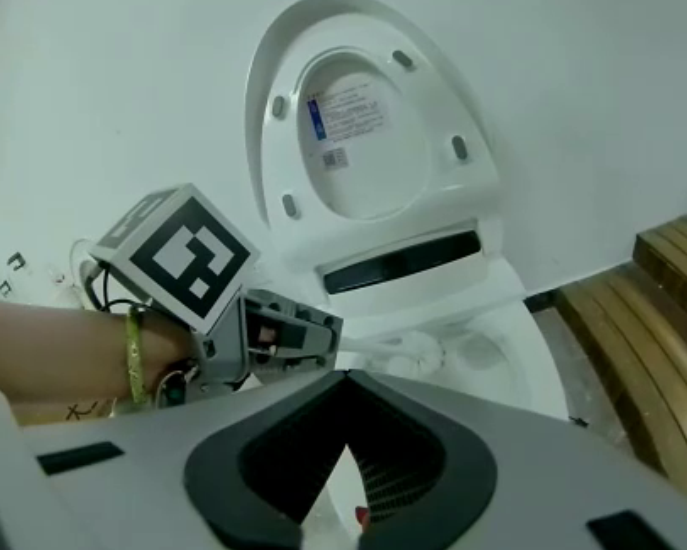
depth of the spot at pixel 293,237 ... 0.432 m.
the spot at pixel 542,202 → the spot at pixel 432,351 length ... 0.502 m.
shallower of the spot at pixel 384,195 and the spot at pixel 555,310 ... The spot at pixel 384,195.
